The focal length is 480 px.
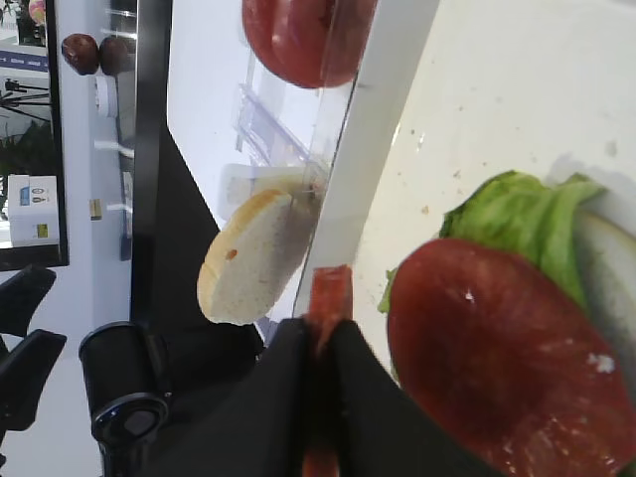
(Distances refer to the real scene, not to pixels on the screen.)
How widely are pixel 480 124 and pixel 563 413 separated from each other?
4.19 inches

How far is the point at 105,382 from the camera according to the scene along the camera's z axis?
41.9 centimetres

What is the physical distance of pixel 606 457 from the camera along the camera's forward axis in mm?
116

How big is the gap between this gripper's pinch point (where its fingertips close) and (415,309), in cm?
5.0

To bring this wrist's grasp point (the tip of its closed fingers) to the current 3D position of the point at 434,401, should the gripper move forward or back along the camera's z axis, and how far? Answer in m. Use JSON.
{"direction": "forward", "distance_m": 0.033}

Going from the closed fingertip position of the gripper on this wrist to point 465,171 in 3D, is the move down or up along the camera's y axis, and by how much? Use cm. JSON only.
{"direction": "up", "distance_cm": 5.4}

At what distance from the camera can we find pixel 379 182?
0.806ft

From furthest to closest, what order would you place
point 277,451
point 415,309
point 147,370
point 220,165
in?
point 220,165 → point 147,370 → point 415,309 → point 277,451

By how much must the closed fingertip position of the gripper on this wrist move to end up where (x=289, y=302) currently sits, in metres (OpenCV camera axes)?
(-0.022, 0.023, 0.224)

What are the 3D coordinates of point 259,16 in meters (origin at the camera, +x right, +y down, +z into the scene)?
(-0.028, -0.095, 0.224)

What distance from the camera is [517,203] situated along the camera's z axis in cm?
14.3

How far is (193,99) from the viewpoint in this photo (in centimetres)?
55.2

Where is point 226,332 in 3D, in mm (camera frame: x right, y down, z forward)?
(-95, 109, 488)

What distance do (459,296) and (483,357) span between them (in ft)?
0.06

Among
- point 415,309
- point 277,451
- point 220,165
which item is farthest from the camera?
point 220,165

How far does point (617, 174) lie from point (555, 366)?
0.197 feet

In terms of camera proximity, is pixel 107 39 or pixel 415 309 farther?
pixel 107 39

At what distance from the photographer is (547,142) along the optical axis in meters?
0.16

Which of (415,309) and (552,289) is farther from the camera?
(415,309)

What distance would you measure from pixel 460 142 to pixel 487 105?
0.060 feet

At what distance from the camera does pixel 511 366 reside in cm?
13.3

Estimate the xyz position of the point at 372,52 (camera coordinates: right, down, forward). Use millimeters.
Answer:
(22, -74, 210)

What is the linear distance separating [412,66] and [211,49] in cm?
32.2

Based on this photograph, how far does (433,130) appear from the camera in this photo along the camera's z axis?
0.686ft

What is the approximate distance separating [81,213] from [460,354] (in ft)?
5.85

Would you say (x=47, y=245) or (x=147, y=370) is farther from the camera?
(x=47, y=245)

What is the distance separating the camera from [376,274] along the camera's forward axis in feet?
0.83
